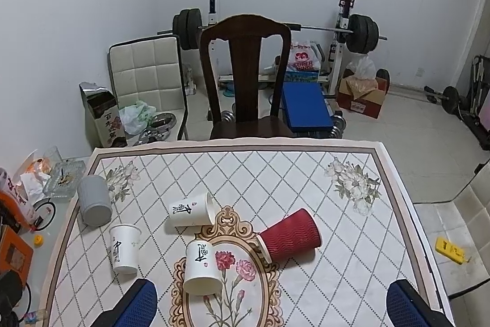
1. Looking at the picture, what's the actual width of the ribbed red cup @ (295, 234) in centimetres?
7.3cm
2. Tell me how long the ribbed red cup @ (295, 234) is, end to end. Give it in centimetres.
I make the ribbed red cup @ (295, 234) about 11.3cm.
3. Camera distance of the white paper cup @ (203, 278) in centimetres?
Close to 45.9cm.
